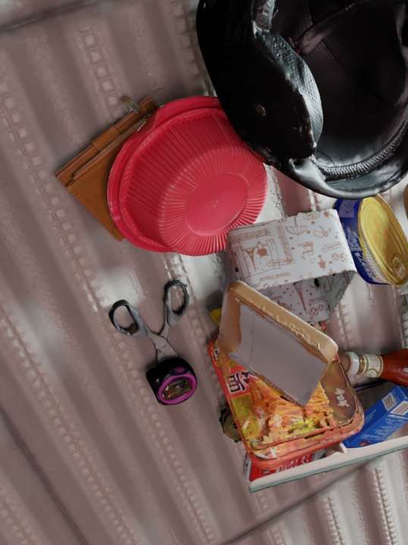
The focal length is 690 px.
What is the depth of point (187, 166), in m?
0.71
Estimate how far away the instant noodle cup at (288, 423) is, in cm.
90.7
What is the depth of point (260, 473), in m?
1.04
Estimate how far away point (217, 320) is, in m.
0.86
